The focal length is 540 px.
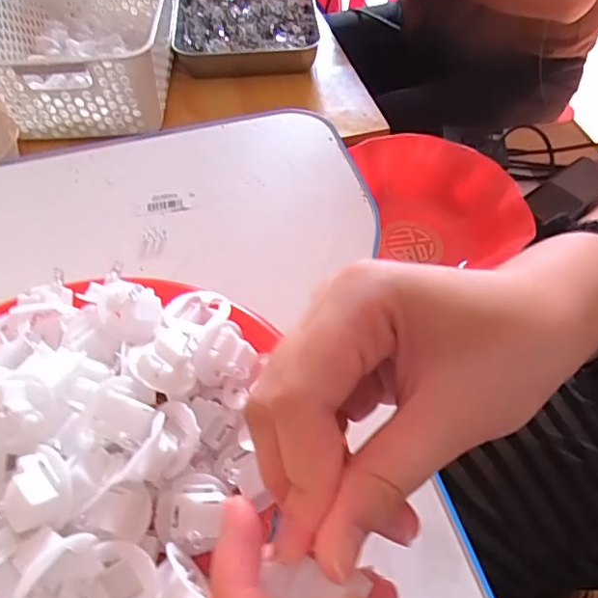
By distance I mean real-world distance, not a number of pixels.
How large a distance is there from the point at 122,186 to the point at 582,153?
557 mm

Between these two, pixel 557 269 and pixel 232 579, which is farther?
pixel 557 269

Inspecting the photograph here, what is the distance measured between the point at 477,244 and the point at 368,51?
588mm

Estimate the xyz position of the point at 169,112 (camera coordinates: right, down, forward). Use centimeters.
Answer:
(-18.5, -26.8, 76.6)

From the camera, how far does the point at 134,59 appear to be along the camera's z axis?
0.571 m

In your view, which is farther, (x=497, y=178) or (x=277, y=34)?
(x=277, y=34)

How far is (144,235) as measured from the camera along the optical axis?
1.204 feet

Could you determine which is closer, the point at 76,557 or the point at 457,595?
the point at 76,557

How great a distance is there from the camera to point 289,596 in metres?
0.143

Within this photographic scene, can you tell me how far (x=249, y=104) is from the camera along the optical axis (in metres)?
0.773

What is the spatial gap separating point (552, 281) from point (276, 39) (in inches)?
27.83

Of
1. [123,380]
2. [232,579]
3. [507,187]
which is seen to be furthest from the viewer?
[507,187]

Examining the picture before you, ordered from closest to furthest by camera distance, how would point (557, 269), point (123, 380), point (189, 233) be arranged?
point (557, 269) < point (123, 380) < point (189, 233)

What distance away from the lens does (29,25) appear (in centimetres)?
73.0

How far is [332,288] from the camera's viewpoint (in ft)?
0.501

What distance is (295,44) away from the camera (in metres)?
0.766

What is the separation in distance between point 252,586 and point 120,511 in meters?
0.106

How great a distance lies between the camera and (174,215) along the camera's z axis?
38.0 centimetres

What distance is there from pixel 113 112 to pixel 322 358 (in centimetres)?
58.4

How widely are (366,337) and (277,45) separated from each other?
725mm

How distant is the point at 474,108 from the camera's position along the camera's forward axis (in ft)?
3.200

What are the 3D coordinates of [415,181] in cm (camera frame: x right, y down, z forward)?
(13.7, -13.8, 62.0)

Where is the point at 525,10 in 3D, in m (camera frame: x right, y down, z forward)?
(0.319, -0.407, 0.725)
